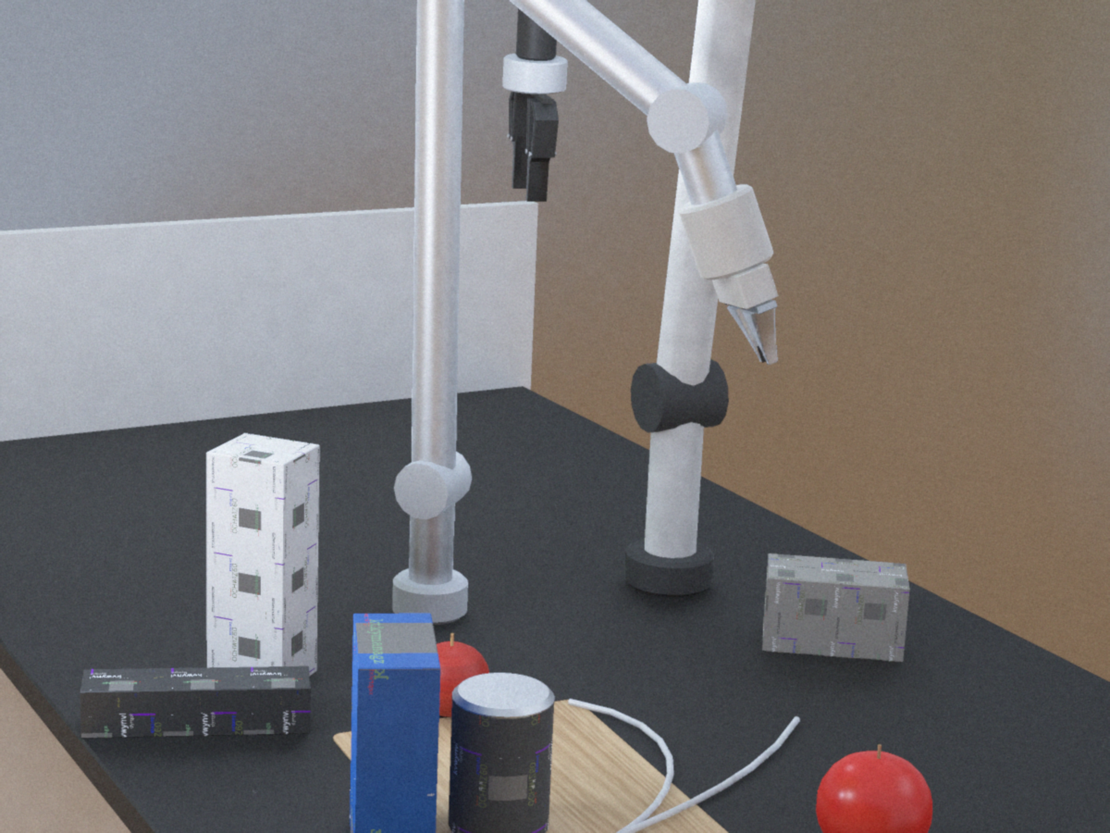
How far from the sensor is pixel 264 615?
1777 millimetres

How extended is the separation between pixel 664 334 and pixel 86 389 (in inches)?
32.01

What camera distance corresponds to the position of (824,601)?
6.290 ft

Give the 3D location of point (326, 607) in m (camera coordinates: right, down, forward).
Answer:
(-0.213, 0.178, 1.996)

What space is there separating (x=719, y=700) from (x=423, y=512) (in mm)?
323

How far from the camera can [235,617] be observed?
1787 millimetres

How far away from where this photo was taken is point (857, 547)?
429.9cm

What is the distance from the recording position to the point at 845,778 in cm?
152.7

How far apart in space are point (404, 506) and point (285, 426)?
0.659 metres

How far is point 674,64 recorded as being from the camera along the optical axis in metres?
4.330

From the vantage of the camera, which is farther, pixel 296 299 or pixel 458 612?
pixel 296 299

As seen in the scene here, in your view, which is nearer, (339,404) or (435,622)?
(435,622)

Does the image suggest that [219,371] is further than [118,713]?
Yes

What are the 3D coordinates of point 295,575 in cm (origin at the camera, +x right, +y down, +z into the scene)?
(-21.6, 13.2, 178.3)

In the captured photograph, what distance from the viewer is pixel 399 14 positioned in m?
4.727

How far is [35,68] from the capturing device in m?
5.462

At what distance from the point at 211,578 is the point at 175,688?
119mm
